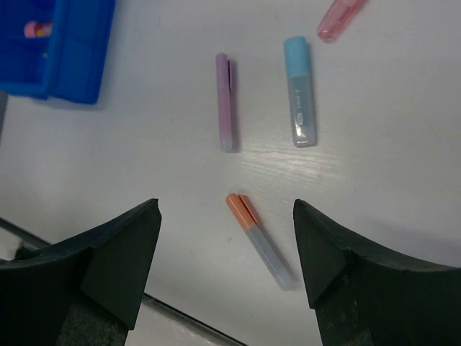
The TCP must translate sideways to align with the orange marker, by 2.9 centimeters to the right.
